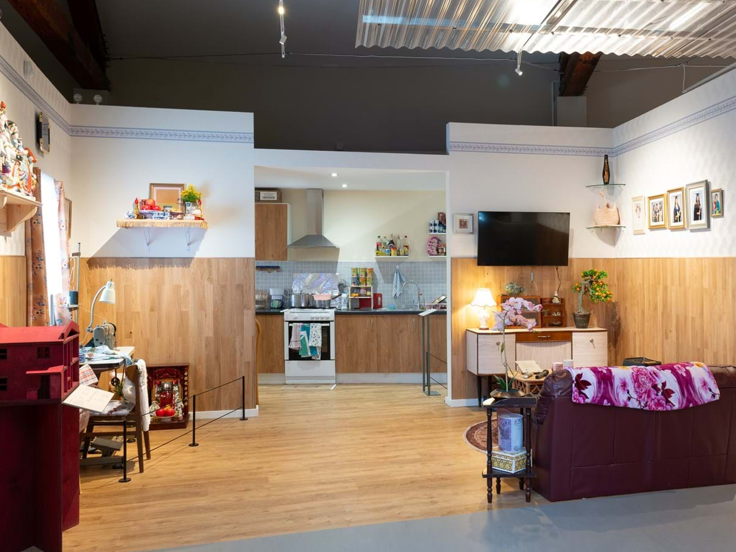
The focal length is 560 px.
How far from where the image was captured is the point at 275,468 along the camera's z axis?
420 centimetres

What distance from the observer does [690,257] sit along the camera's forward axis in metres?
4.87

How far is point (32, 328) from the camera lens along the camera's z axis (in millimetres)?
3061

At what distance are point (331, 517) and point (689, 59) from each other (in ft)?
25.4

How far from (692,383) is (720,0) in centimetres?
253

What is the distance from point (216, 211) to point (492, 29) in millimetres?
3171

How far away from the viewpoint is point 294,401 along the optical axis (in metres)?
6.49

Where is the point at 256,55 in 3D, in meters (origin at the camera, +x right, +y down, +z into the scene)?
(-1.52, -3.01, 7.71)

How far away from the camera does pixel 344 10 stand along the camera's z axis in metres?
6.72

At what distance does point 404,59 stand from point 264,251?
336cm

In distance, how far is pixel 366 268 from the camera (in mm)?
8327

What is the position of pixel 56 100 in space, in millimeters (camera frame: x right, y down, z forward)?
(-2743, -1547, 5025)

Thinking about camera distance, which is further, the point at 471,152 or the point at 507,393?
the point at 471,152

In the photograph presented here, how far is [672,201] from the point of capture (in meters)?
5.18

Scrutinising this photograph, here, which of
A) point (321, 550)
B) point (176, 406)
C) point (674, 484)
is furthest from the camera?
point (176, 406)

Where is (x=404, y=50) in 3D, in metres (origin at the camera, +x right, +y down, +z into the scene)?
(0.51, -3.09, 7.72)

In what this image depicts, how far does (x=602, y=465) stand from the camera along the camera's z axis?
3.35 metres

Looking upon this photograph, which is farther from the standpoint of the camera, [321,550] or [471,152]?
[471,152]

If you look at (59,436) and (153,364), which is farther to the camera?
(153,364)

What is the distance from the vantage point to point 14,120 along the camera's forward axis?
392cm

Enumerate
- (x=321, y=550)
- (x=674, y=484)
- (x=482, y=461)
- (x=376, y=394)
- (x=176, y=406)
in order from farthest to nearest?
(x=376, y=394)
(x=176, y=406)
(x=482, y=461)
(x=674, y=484)
(x=321, y=550)

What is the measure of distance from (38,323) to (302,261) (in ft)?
14.9

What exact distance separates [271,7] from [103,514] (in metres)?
5.66
